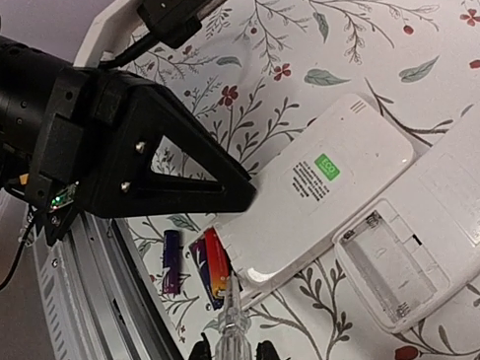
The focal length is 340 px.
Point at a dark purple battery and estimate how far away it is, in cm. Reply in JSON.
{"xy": [172, 236], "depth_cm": 22.1}
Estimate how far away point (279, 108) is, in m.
0.212
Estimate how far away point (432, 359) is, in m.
0.111
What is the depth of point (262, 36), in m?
0.249
